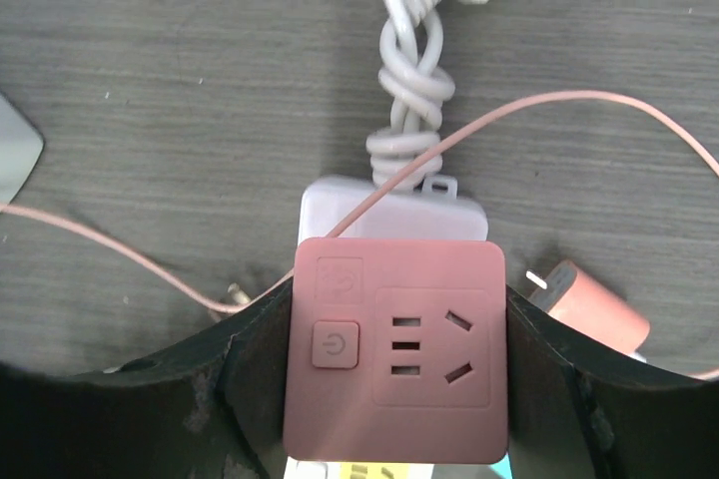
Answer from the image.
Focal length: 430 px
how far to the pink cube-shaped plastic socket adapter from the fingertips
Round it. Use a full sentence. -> The Euclidean distance from the gripper fingertips to the pink cube-shaped plastic socket adapter is 4 cm.
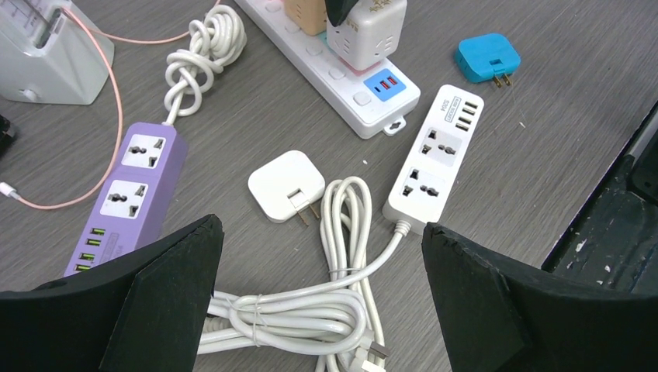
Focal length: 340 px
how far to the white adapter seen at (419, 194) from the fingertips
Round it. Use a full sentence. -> The Euclidean distance from the gripper fingertips to the white adapter seen at (419, 194) is 18 cm.
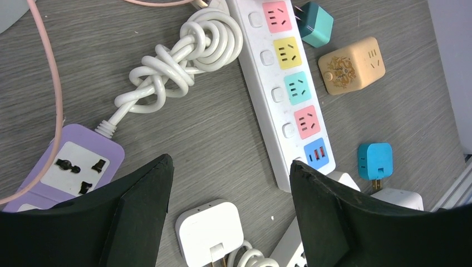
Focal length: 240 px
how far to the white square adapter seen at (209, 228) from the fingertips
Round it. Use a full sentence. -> The Euclidean distance from the gripper fingertips to the white square adapter seen at (209, 228) is 12 cm.
